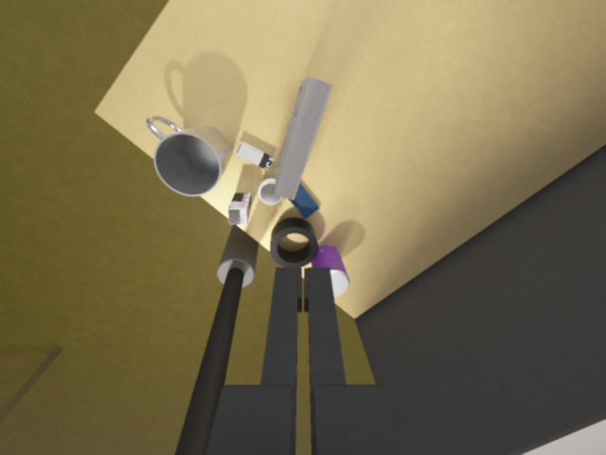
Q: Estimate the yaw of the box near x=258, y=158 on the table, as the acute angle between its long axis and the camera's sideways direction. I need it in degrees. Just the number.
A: 28
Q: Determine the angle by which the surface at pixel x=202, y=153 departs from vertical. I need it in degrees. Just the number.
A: 90
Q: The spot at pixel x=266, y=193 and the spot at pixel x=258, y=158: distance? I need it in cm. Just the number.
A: 8
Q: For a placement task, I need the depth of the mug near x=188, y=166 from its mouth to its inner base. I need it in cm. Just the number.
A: 12
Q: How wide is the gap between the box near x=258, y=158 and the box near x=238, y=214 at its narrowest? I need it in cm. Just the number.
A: 7
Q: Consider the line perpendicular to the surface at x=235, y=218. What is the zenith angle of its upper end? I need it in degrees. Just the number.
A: 0
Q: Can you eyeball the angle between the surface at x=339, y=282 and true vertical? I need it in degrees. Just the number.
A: 90
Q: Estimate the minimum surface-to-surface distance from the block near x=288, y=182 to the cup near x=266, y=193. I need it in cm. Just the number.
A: 1
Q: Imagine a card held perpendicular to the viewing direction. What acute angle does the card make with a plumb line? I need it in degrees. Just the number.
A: 62
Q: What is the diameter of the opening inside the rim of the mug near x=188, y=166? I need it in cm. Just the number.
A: 9
